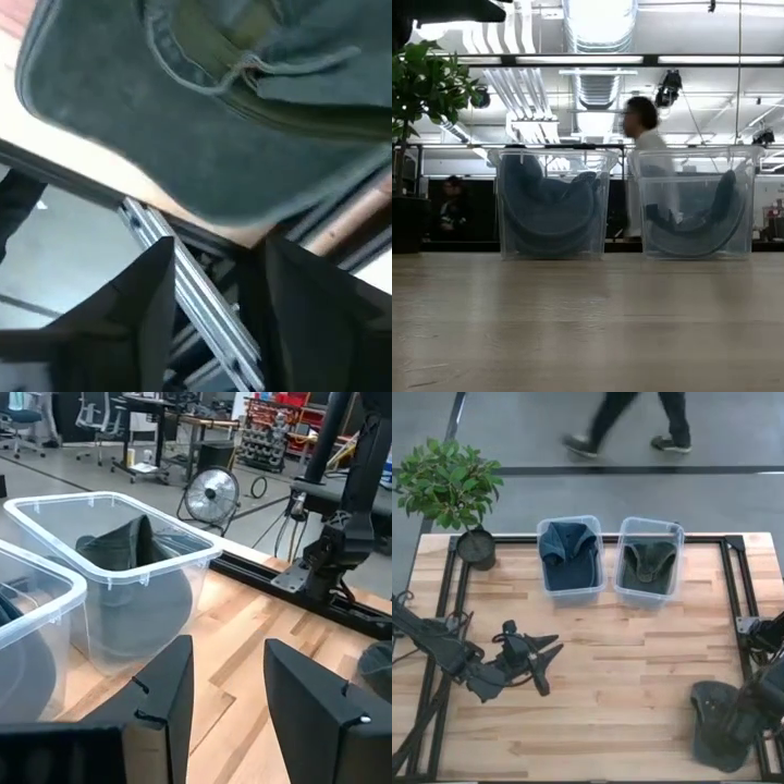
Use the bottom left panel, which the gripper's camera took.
1. Could you check if the bins at (x=135, y=612) is closer to the camera than 8.9 in? Answer yes or no.
no
2. What's the straight distance from point (x=349, y=596) over to point (x=255, y=720)?
They're about 12.8 in apart.
3. Which one's further back, point (x=255, y=720) or point (x=349, y=596)?
Farther: point (x=349, y=596)
4. Need depth of point (x=247, y=665) from the camera.
I'd say 19.5 in.
5. Let me know the depth of point (x=302, y=509).
38.6 in.
